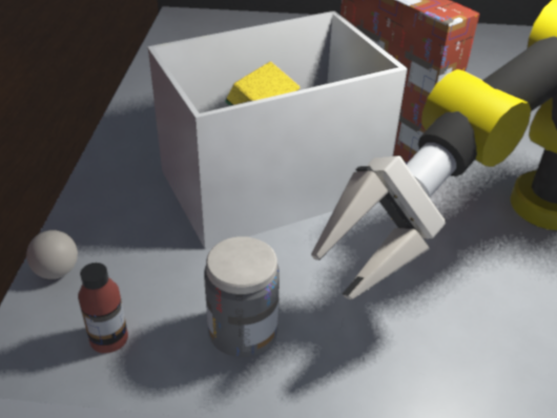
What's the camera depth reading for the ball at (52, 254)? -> It's roughly 0.84 meters from the lens.
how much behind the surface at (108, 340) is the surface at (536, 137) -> The surface at (536, 137) sits 0.16 meters further back.
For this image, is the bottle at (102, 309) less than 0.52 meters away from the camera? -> no
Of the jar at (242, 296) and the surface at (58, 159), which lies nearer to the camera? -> That's the jar at (242, 296).
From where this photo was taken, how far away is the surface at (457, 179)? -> The depth is 1.06 meters.
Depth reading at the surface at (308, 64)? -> Depth: 1.05 meters.
